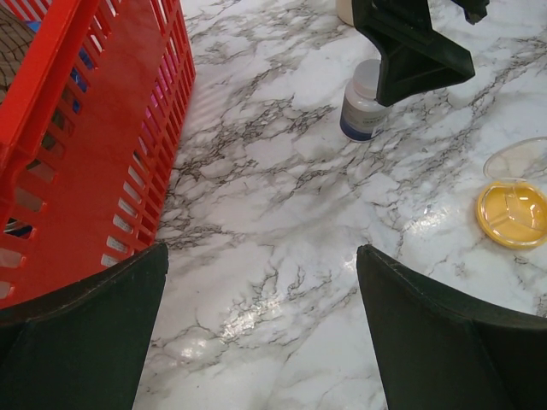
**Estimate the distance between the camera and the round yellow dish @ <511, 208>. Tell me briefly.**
That's 35.0 centimetres.

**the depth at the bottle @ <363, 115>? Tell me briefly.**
I'd estimate 35.0 centimetres.

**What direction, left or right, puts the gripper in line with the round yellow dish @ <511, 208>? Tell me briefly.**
Hmm, right.

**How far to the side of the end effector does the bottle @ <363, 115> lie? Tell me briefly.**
9.8 centimetres to the right, more or less.

